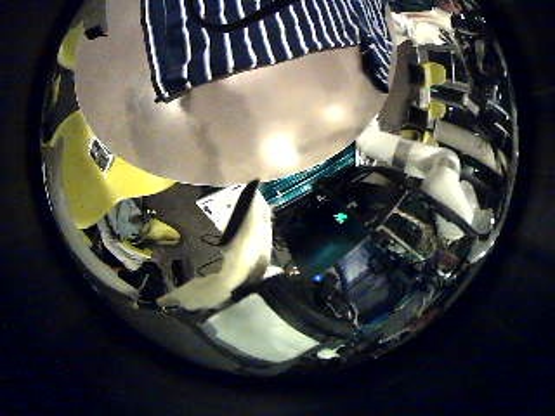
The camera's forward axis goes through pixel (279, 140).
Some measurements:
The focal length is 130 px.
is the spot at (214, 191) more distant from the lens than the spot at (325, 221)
No

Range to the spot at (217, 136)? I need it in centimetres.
17.2

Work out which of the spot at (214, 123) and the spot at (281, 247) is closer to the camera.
spot at (214, 123)

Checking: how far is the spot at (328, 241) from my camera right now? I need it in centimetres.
26.4

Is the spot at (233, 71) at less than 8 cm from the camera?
No

